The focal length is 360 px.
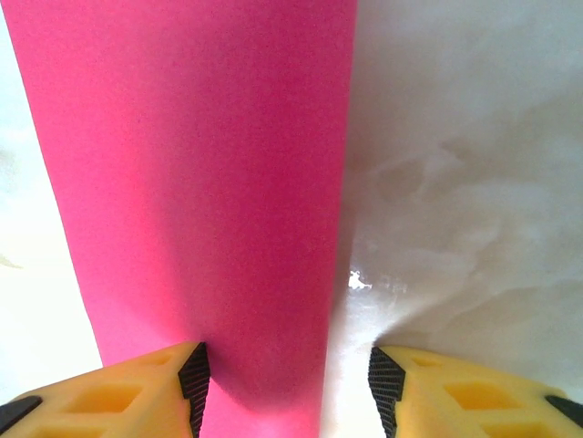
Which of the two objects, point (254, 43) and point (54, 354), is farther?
point (54, 354)

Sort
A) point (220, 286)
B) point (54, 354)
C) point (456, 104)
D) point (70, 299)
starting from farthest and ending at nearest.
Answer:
point (54, 354) → point (70, 299) → point (220, 286) → point (456, 104)

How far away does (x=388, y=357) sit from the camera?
0.082 meters

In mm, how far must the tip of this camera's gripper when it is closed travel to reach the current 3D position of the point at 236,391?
27

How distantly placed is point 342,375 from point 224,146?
0.068 m

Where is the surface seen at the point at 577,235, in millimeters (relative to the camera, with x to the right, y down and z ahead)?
(51, 2, 64)

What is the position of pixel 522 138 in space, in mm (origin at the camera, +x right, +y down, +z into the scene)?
(39, -14, 61)

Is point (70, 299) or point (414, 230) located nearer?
point (414, 230)

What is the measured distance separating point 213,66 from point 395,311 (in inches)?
2.62

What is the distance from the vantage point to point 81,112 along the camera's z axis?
8.9cm

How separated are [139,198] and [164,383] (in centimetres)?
4.7

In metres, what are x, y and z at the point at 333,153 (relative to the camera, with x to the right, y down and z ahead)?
(0.008, -0.014, 0.071)

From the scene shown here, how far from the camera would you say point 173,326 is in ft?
0.351

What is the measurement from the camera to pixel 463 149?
0.064 m

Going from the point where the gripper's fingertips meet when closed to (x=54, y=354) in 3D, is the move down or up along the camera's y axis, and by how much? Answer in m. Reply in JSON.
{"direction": "down", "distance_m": 0.019}

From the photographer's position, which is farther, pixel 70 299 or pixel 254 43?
pixel 70 299

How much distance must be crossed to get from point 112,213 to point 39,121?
3.1 cm

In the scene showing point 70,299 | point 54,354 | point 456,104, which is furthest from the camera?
point 54,354

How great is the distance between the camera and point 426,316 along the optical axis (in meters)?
0.081

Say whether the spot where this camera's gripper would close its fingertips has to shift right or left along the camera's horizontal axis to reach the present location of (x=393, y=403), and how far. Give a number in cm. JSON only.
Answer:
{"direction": "right", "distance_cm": 2.2}

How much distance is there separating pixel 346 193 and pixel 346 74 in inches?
0.92

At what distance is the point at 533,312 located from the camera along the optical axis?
72 mm

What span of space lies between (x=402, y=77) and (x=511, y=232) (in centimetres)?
3.6

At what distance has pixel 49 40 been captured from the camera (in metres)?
0.084

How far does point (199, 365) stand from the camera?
0.086m

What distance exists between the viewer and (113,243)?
0.342 ft

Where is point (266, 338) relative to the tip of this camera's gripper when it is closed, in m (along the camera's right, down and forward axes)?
(-0.007, -0.005, 0.001)
